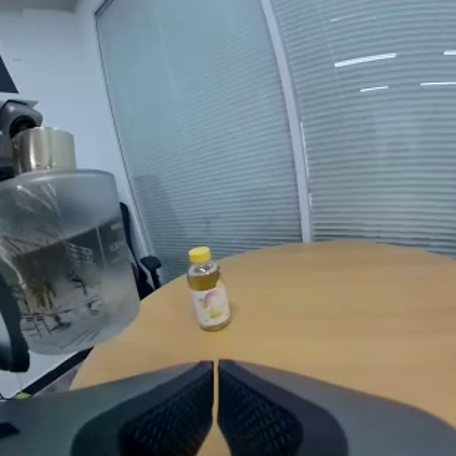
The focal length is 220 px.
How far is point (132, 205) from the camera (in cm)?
144.7
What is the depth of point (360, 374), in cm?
27.4
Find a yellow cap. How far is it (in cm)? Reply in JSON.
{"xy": [199, 254], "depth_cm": 42.2}
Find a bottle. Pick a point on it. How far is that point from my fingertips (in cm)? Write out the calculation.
Where the fingertips would meet: pixel (199, 354), depth ≈ 10.7 cm
Bottle: pixel (208, 292), depth ≈ 42.4 cm
Ahead = object depth - fingertip depth = 42.4 - 10.7 = 31.7 cm
Right of the fingertips ≈ -0.2 cm
Down from the fingertips ≈ 3.1 cm
Straight-line distance = √(ahead² + right² + down²) = √(31.7² + (-0.2)² + 3.1²) = 31.9 cm
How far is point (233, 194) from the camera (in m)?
0.978
